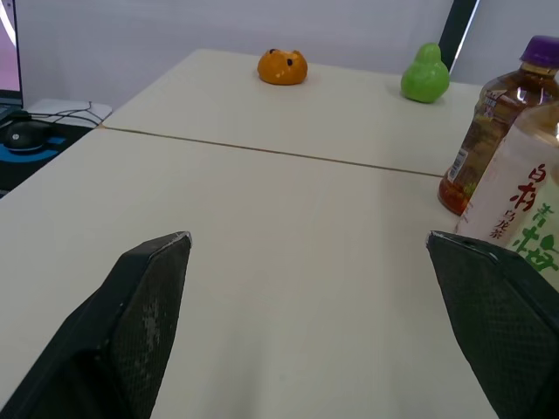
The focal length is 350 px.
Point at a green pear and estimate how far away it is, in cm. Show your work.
Location: (425, 78)
Endpoints: (411, 64), (447, 87)
Span in pixels = √((447 − 411)² + (87 − 64)²) = 43 px
True span ≈ 6.9 cm
Depth = focal length × true span / span in pixels = 350 × 6.9 / 43 = 56.2 cm
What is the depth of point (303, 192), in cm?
32.9
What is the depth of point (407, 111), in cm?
52.6
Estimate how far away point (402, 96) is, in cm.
57.9
